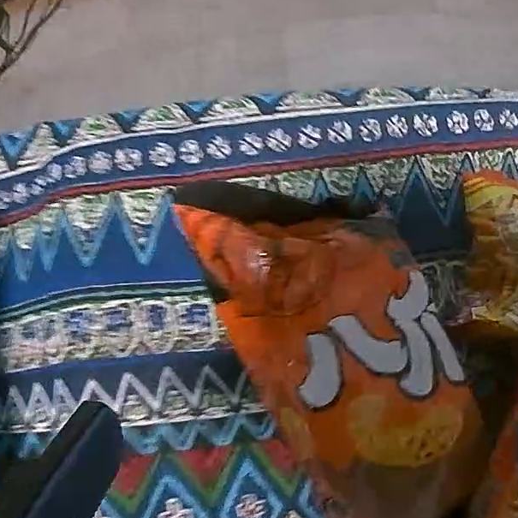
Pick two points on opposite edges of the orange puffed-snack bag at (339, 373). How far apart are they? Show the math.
Actual span: about 6.4 cm
Endpoints: (269, 408), (440, 325)
Span in pixels = sqrt((440 - 269)^2 + (408 - 325)^2) = 190 px
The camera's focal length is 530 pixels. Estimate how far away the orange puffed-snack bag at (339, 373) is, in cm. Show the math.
Distance from the camera = focal length * actual span / span in pixels = 530 * 6.4 / 190 = 17.9 cm
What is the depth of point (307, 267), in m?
0.17
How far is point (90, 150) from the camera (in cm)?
23.5
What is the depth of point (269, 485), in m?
0.22
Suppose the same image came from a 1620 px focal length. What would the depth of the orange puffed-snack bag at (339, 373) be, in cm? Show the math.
Distance from the camera = focal length * actual span / span in pixels = 1620 * 6.4 / 190 = 54.6 cm
